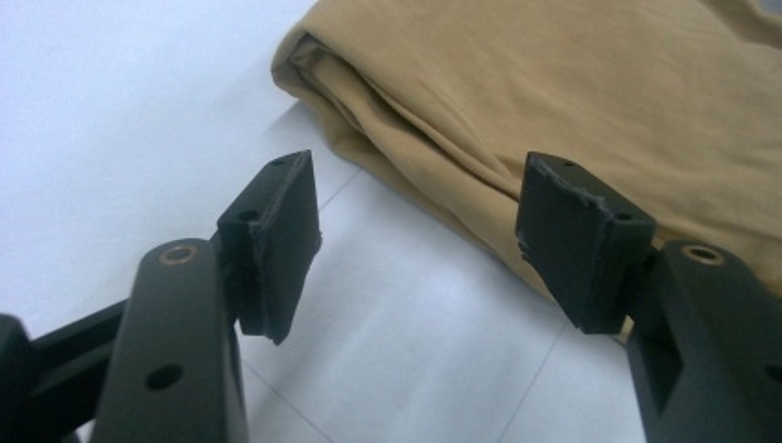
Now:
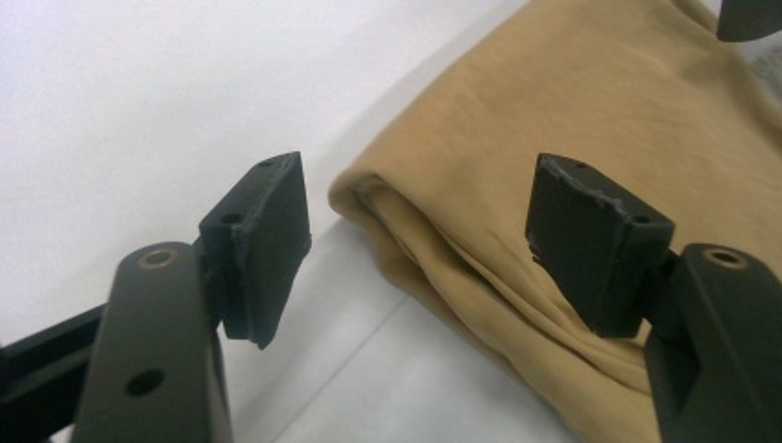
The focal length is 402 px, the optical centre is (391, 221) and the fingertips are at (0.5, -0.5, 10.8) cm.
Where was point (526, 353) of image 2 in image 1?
[473, 206]
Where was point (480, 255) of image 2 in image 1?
[410, 103]
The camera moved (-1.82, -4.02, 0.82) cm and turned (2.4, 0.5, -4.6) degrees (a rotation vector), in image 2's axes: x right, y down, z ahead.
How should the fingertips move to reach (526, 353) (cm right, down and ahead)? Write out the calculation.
Match in image 1: (473, 206)
Lens distortion: small
Corrected for the turn = (473, 206) rotated by (-2.4, -0.5, 4.6) degrees = (470, 229)
Shift in y = 229 - 353 = -124 px
Pixels from centre = 229 - 221 = 8 px
Depth = (focal length * move down - pixels from centre * move ahead) / shift = (402 * (-4.02) - 8 * 0.82) / (-124) = (-1616.04 - 6.56) / (-124) = -1622.6 / (-124) = 13.1 cm
Right of the camera = (x - centre x) * depth / focal length = (526 - 391) * 13.1 / 402 = 4.4 cm
Down from the camera = (y - centre y) * depth / focal length = (353 - 221) * 13.1 / 402 = 4.3 cm
From the fingertips = (right, down, depth) - fingertips = (4.4, 4.3, 13.1) - (0.5, -0.5, 10.8) = (3.9, 4.8, 2.3) cm
Between the fingers? no
